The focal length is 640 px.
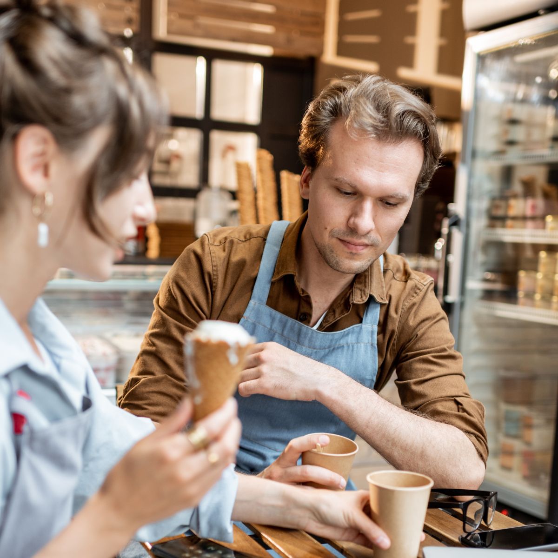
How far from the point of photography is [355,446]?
1.08 metres

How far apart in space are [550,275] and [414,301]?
1917mm

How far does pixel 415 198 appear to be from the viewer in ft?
5.78

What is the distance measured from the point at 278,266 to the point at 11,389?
95cm

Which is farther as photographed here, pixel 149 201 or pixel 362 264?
pixel 362 264

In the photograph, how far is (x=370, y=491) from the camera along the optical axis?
935mm

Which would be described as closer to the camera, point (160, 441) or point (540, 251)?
point (160, 441)

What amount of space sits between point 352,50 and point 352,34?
14 cm

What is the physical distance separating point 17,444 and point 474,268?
10.3 feet

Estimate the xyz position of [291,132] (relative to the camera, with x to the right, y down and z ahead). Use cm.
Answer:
(11, -129, 569)

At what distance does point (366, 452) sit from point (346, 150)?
5.31 ft

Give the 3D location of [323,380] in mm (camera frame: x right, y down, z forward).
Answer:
(95, 214, 1358)

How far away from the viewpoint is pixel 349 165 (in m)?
1.53

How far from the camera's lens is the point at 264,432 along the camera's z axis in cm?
160

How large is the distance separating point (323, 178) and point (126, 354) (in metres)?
1.15

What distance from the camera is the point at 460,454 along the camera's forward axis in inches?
53.1

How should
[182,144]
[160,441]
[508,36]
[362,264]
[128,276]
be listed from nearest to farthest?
[160,441] → [362,264] → [128,276] → [508,36] → [182,144]

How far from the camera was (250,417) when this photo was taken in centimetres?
161

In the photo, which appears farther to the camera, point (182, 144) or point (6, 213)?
point (182, 144)

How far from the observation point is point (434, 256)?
14.2 ft

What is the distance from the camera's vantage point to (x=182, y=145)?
216 inches

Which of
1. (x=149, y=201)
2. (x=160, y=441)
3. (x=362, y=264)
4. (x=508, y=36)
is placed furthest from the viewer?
(x=508, y=36)

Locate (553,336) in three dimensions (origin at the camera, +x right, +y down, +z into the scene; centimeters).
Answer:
(146, 30, 342)
